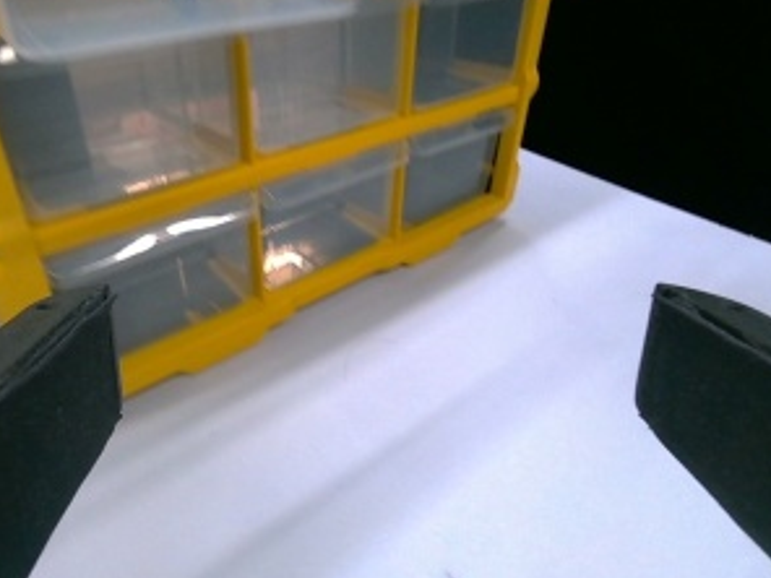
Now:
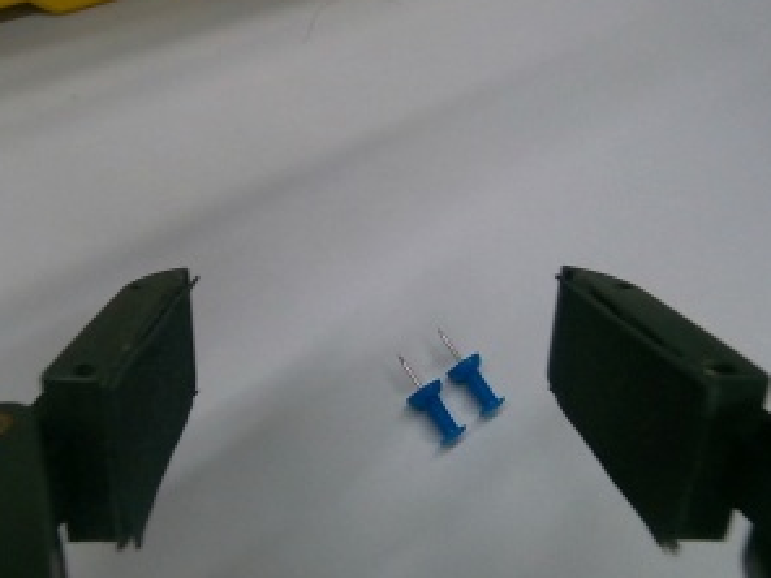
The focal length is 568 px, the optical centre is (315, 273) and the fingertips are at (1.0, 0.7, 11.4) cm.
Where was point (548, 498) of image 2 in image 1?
out of view
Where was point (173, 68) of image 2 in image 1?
[268, 405]
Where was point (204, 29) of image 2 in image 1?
[282, 375]
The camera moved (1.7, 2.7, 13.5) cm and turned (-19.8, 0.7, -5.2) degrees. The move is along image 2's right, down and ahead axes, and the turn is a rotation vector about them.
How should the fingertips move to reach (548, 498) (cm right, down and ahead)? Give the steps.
Match in image 1: out of view, so can't triangulate
Estimated depth: about 12.2 cm
Right of the camera = (x - centre x) * depth / focal length = (548 - 315) * 12.2 / 568 = 5.0 cm
Down from the camera = (y - centre y) * depth / focal length = (498 - 273) * 12.2 / 568 = 4.8 cm
From the fingertips = (right, down, depth) - fingertips = (5.0, 4.8, 12.2) - (1.0, 0.7, 11.4) = (4.0, 4.1, 0.8) cm
Between the fingers? no
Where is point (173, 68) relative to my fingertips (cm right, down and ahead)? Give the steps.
Match in image 1: (268, 405)
Lens distortion: small
With the camera's turn undone = (268, 405) rotated by (19.8, -0.7, 5.2) degrees = (259, 201)
Shift in y = 201 - 68 = 133 px
Pixels from centre = 201 - 273 = -72 px
Depth = (focal length * move down - pixels from centre * move ahead) / shift = (568 * 2.7 - (-72) * 13.5) / 133 = (1533.6 - (-972)) / 133 = 2505.6 / 133 = 18.8 cm
Right of the camera = (x - centre x) * depth / focal length = (173 - 315) * 18.8 / 568 = -4.7 cm
Down from the camera = (y - centre y) * depth / focal length = (68 - 273) * 18.8 / 568 = -6.8 cm
From the fingertips = (right, down, depth) - fingertips = (-4.7, -6.8, 18.8) - (1.0, 0.7, 11.4) = (-5.7, -7.5, 7.4) cm
Between the fingers? no
